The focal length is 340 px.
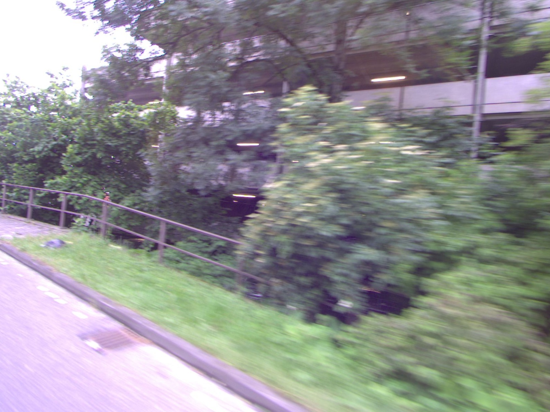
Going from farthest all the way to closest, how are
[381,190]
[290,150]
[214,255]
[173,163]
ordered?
[214,255], [173,163], [290,150], [381,190]

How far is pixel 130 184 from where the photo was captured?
13.1 meters

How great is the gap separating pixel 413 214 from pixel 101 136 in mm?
10473

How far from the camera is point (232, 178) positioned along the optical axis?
854 cm

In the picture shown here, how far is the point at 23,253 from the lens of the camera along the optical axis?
655 centimetres

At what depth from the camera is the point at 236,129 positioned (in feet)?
27.0

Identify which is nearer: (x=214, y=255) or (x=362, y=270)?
(x=362, y=270)

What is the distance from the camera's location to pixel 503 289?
3.73 metres

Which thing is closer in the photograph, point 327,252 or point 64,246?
point 327,252

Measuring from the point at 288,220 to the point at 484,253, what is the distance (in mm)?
2545

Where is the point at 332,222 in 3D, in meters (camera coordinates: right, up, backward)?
(0.83, -0.23, -4.85)

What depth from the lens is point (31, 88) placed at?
1246 cm

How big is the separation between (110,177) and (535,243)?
1205 centimetres

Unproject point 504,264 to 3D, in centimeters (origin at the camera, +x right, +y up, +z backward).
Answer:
(294, -72, -431)

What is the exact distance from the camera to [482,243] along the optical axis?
4.23m

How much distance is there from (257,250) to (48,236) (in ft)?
18.3

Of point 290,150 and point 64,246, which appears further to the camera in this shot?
point 64,246

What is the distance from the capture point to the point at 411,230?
4597mm

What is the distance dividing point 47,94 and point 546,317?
53.0 feet

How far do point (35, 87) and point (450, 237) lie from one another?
1432 cm

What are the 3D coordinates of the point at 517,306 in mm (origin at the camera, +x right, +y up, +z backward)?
(2657, -1059, -3656)

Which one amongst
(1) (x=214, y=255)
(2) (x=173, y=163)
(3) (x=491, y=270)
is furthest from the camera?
(1) (x=214, y=255)

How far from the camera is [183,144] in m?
8.94
